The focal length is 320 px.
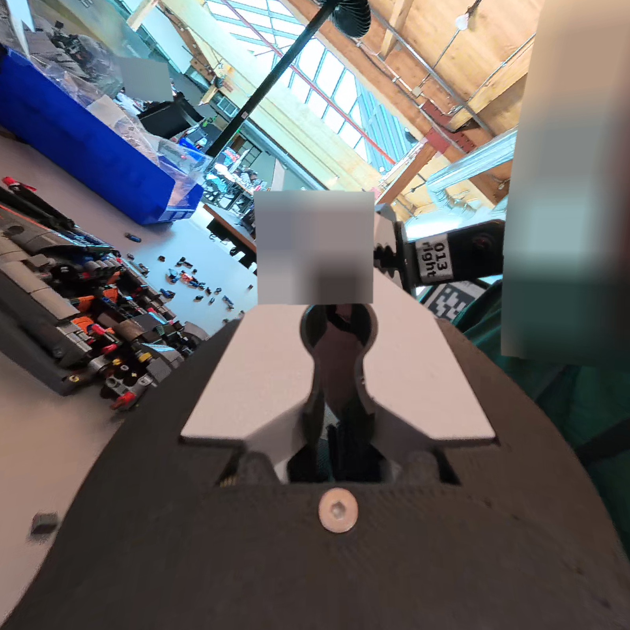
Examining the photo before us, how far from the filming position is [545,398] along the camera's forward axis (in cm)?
24.2

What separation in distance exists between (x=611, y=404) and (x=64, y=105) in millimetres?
760

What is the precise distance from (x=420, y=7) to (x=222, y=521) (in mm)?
4535

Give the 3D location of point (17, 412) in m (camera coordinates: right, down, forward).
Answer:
(-0.164, 0.053, 0.198)

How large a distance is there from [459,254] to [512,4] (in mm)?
3622

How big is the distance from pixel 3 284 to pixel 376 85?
4.777 m

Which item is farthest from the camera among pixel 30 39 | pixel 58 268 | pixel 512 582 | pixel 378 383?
pixel 30 39

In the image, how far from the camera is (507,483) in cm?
5.6

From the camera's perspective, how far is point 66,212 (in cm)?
42.8

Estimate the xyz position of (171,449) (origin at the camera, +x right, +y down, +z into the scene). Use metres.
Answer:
(-0.027, 0.025, 0.066)

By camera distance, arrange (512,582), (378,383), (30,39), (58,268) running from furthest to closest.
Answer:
(30,39)
(58,268)
(378,383)
(512,582)

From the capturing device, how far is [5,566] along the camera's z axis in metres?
0.149

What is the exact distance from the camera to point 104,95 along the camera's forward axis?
1.725 ft

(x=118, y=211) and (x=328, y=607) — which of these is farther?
(x=118, y=211)

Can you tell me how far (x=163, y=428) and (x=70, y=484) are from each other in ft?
0.543

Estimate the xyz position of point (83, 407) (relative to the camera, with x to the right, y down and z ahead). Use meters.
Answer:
(-0.148, 0.058, 0.227)

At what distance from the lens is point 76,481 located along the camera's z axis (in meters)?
0.190

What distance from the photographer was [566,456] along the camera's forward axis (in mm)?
59

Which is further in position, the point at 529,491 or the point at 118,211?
the point at 118,211

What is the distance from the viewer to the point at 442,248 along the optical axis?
26.3 cm

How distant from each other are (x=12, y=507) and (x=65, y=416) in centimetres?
5.8

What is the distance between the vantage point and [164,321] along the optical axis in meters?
0.292

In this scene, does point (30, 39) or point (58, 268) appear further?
point (30, 39)
